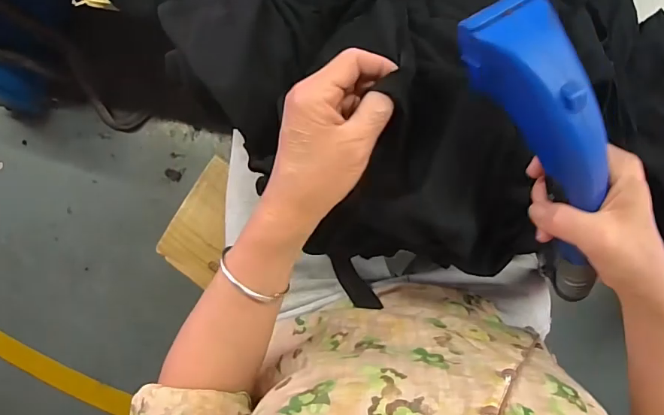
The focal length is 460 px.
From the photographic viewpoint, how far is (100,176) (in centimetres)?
132.7

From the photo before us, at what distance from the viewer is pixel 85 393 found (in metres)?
1.327

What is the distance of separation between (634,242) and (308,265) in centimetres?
36.1

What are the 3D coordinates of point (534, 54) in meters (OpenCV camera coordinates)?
(0.109, -0.080, 0.220)

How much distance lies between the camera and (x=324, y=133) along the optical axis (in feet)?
0.942

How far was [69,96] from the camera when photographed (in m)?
1.277

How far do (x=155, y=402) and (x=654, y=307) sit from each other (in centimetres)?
36.8

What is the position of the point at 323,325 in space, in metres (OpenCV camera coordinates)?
(-0.008, 0.110, 0.417)

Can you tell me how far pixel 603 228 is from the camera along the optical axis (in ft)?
0.807

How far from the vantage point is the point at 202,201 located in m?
0.651

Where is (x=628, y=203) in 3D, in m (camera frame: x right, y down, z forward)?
(0.183, 0.004, 0.245)

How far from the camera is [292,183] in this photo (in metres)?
0.297

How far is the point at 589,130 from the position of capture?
22.2 cm

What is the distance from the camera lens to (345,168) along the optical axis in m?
0.294

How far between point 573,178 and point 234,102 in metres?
0.282
